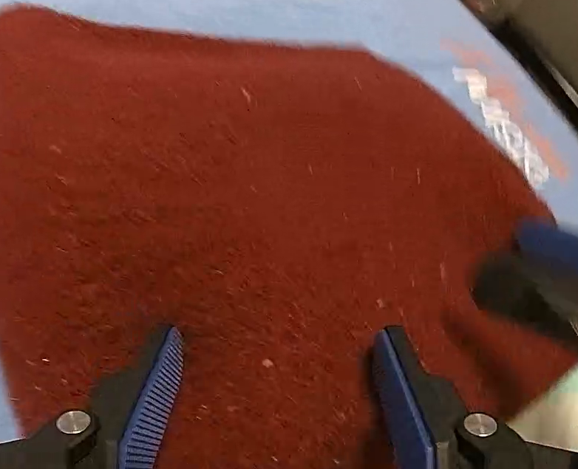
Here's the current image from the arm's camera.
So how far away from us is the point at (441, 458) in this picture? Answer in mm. ~75 millimetres
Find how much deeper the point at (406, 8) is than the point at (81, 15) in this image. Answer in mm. ~226 millimetres
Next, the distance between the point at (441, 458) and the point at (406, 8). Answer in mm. ~561 millimetres
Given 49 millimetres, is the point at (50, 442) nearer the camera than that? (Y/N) N
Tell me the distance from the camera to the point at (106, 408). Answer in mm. ~85 millimetres
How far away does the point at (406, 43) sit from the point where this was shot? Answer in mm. ~449 millimetres
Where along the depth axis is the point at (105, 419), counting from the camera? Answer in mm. ~82 millimetres
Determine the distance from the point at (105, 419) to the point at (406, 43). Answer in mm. ~470 millimetres
